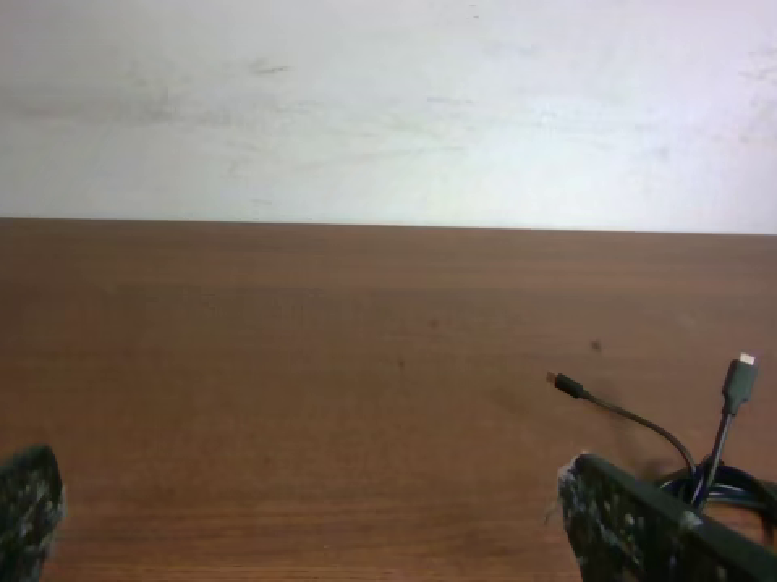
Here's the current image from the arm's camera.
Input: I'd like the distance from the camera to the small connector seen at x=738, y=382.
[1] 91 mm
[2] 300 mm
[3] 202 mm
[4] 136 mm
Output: [2] 300 mm
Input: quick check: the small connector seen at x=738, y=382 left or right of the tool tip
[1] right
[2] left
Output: [1] right
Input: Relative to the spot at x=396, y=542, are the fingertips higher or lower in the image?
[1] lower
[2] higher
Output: [2] higher
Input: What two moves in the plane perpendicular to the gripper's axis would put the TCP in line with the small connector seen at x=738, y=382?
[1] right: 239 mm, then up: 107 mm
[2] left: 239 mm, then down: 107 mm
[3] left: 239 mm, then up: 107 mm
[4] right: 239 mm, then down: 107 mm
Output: [4] right: 239 mm, then down: 107 mm
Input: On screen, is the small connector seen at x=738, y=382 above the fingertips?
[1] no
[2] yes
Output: [2] yes
